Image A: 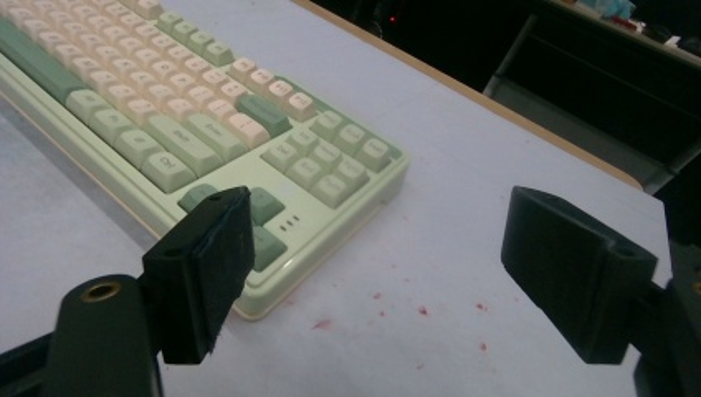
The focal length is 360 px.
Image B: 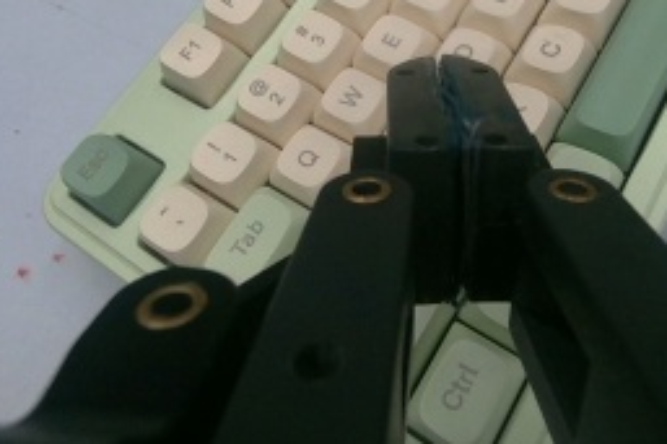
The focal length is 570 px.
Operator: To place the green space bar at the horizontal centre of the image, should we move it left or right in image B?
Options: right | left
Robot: left
